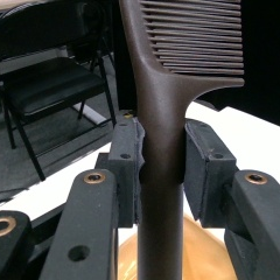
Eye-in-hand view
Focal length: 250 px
Q: Of the comb seen at 164,99 and the black folding chair seen at 48,88, which is a longer way from the camera?
A: The black folding chair.
Q: Of the spot at 66,35 and the spot at 62,130, which is a longer way from the camera?
A: The spot at 62,130.
Q: Of the spot at 14,79 and the spot at 256,144, which is a longer way from the camera?
A: The spot at 14,79.
Q: Of the spot at 18,21 and the spot at 64,99, which is a longer way from the camera?
A: The spot at 64,99.
Q: Less than 20 centimetres from the camera: is that where the spot at 157,227 is?
A: Yes.
